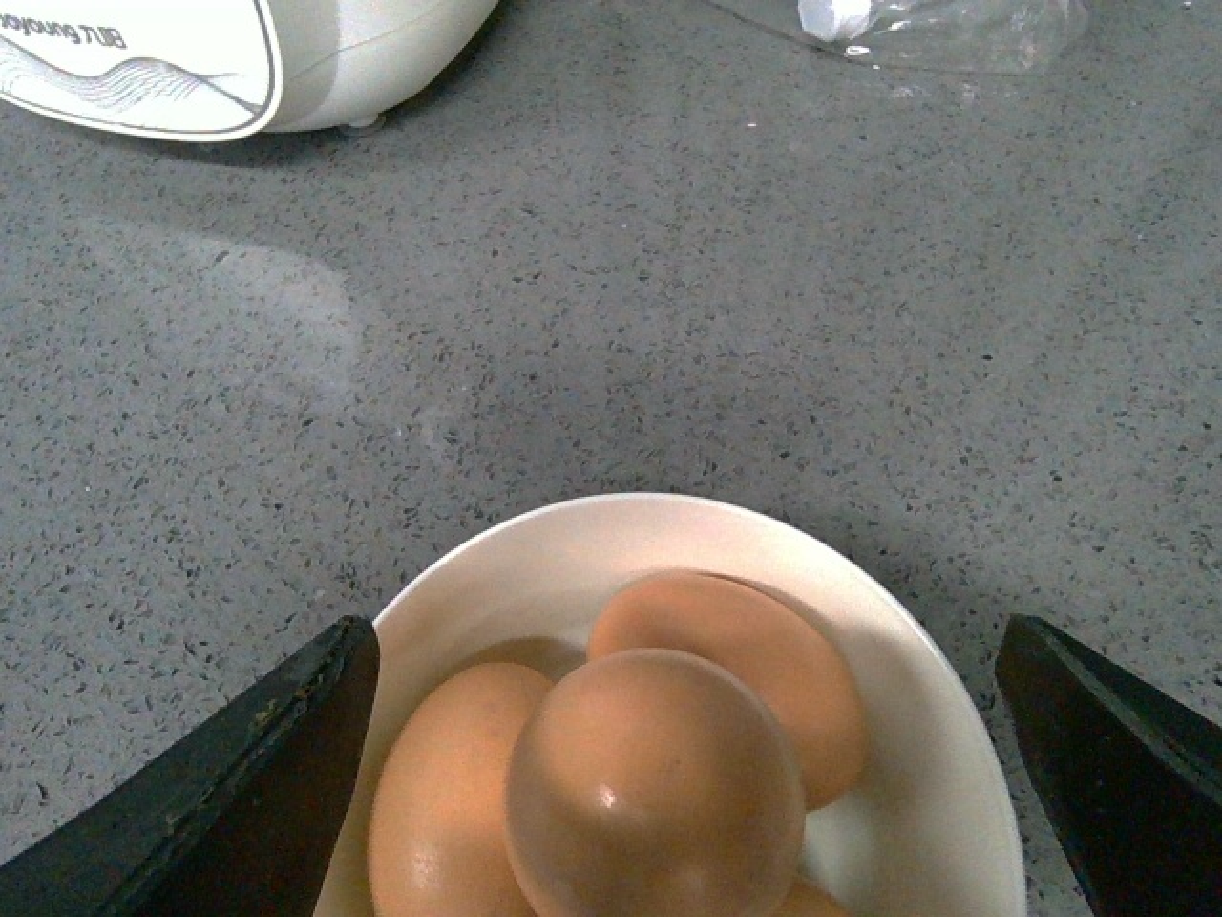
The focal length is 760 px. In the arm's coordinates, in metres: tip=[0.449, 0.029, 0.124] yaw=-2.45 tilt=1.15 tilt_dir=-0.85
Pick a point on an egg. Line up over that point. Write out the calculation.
Egg: at (655, 778)
Going straight down, the gripper lands at: (672, 638)
Gap right in the picture ≈ -0.003 m
Gap up in the picture ≈ -0.019 m
Picture right, in the arm's axes = (cos(yaw), sin(yaw)) = (cos(-2.45), sin(-2.45)) = (-0.770, -0.638)
Picture up, in the arm's axes = (-sin(yaw), cos(yaw)) = (0.638, -0.770)
Move = gap right × picture right + gap up × picture up = -0.003 × (-0.770, -0.638) + (-0.019) × (0.638, -0.770) = (-0.010, 0.017) m
New position = tip + move = (0.449, 0.029) + (-0.010, 0.017) = (0.439, 0.046) m
Distance to move = √((-0.010)² + 0.017²) = 0.01972 m
Lined up already (within 0.02 m)? 0.01972 < 0.02, so yes
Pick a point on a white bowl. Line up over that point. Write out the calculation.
White bowl: at (923, 841)
Going straight down, the gripper lands at: (672, 638)
Gap right in the picture ≈ 0.043 m
Gap up in the picture ≈ -0.016 m
Picture right, in the arm's axes = (cos(yaw), sin(yaw)) = (cos(-2.45), sin(-2.45)) = (-0.770, -0.638)
Picture up, in the arm's axes = (-sin(yaw), cos(yaw)) = (0.638, -0.770)
Move = gap right × picture right + gap up × picture up = 0.043 × (-0.770, -0.638) + (-0.016) × (0.638, -0.770) = (-0.043, -0.015) m
New position = tip + move = (0.449, 0.029) + (-0.043, -0.015) = (0.406, 0.014) m
Distance to move = √((-0.043)² + (-0.015)²) = 0.046 m
Lined up already (within 0.02 m)? 0.046 ≥ 0.02, so no
